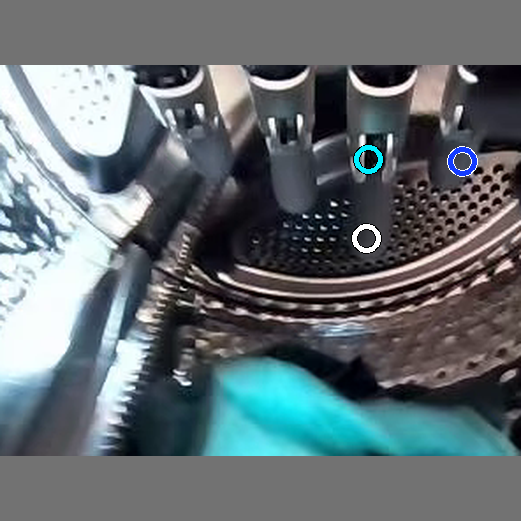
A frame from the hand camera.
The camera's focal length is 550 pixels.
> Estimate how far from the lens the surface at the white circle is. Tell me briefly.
Around 0.232 m.
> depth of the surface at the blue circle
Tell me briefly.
About 0.147 m.
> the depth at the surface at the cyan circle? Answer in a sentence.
It's about 0.158 m away.
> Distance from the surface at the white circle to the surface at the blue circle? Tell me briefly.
About 0.087 m apart.
